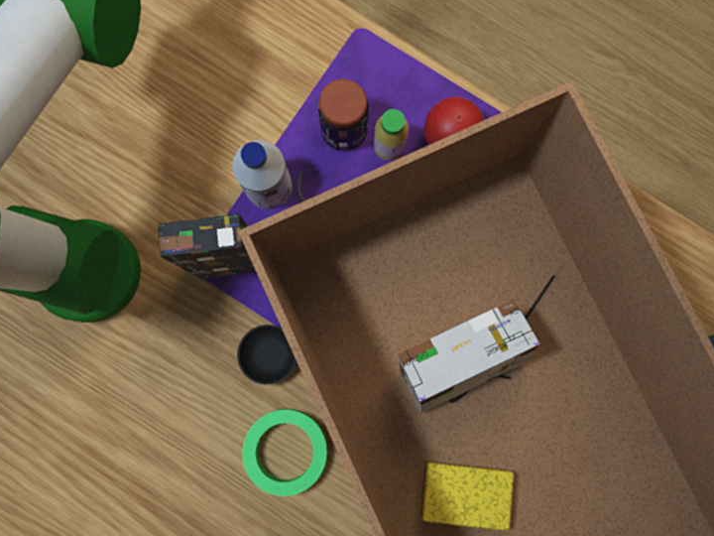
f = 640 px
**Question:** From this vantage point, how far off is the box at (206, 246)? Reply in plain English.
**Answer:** In camera coordinates, the box at (206, 246) has a depth of 714 mm.

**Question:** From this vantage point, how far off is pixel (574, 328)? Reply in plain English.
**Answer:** In camera coordinates, pixel (574, 328) has a depth of 885 mm.

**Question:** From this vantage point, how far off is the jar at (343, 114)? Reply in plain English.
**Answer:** In camera coordinates, the jar at (343, 114) has a depth of 823 mm.

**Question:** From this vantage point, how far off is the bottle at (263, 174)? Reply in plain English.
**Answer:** In camera coordinates, the bottle at (263, 174) has a depth of 792 mm.

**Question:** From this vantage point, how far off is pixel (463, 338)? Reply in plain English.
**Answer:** In camera coordinates, pixel (463, 338) has a depth of 787 mm.

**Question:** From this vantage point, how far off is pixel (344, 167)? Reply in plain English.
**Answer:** In camera coordinates, pixel (344, 167) has a depth of 920 mm.

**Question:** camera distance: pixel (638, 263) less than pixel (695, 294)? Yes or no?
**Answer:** Yes.

